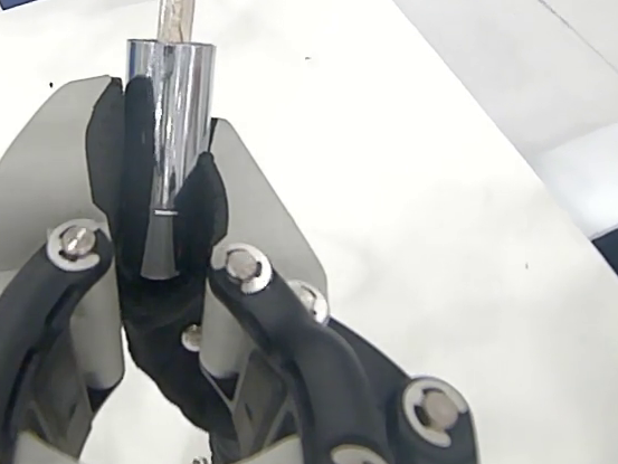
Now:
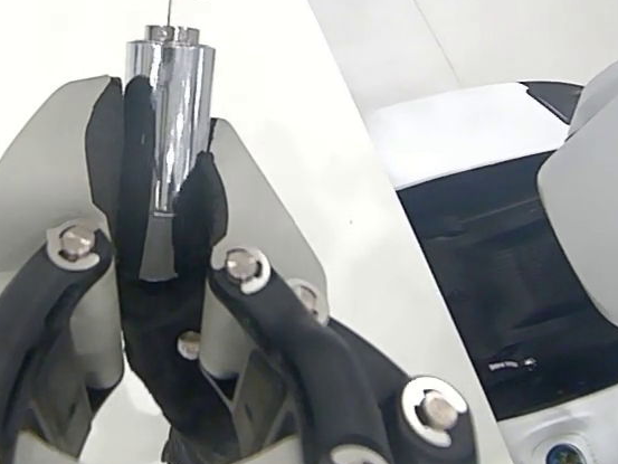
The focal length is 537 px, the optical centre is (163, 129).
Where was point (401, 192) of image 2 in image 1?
[600, 240]
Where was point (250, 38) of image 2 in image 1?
[369, 88]
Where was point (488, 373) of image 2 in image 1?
out of view
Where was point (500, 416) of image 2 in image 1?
out of view
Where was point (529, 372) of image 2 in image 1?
out of view
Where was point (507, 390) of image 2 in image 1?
out of view
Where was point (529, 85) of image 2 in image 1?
out of view
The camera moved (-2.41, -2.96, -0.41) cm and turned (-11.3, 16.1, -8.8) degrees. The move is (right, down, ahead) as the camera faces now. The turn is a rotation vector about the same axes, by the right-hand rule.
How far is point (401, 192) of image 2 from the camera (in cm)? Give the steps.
Same point in image 1: (600, 240)
Lens distortion: too large to triangulate
Estimated depth ≈ 75.1 cm
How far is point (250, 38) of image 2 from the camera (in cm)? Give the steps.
Same point in image 1: (369, 88)
Lens distortion: small
With the camera's turn undone = (369, 88) rotated by (11.3, -16.1, 8.8) degrees = (224, 5)
Parallax in y = 5 − 38 = -33 px
Pixels from centre = 5 − 129 = -124 px
Depth = (focal length × move down − pixels from centre × move ahead) / parallax = (537 × (-2.96) − (-124) × (-0.41)) / (-33) = (-1589.52 − 50.84) / (-33) = -1640.36 / (-33) = 49.7 cm
